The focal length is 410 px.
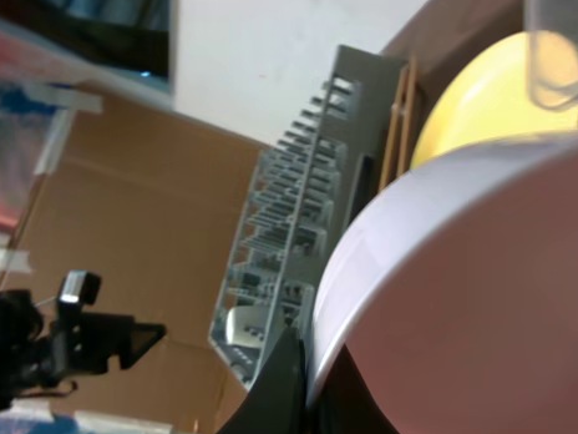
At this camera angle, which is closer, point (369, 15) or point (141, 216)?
point (369, 15)

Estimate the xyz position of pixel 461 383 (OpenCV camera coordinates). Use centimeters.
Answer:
(5.6, 5.4, 12.9)

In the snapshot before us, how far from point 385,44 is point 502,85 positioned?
1.226ft

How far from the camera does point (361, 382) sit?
0.067m

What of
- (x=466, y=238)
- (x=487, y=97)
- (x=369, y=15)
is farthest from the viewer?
(x=369, y=15)

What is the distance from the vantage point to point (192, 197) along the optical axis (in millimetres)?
1128

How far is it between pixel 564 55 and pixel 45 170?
44.91 inches

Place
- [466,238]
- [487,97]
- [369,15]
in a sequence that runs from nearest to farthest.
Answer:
[466,238] < [487,97] < [369,15]

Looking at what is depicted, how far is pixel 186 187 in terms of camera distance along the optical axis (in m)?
1.128

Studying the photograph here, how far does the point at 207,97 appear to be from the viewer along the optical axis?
1.035 m

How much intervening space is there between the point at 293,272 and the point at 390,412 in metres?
0.357

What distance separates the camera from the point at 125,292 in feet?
3.444

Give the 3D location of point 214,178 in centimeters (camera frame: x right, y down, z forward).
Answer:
(-20.8, -10.8, 115.3)

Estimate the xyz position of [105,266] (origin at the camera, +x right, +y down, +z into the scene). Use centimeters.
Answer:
(-46.6, 12.5, 104.6)

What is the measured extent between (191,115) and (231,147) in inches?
5.63

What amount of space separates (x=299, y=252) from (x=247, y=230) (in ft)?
1.585

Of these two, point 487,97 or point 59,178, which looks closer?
point 487,97

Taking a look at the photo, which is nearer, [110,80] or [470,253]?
[470,253]

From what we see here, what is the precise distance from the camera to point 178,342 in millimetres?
1072

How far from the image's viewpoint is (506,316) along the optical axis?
0.401ft

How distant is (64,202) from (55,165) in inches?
3.91

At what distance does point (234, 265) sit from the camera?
3.084 ft

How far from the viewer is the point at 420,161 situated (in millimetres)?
402
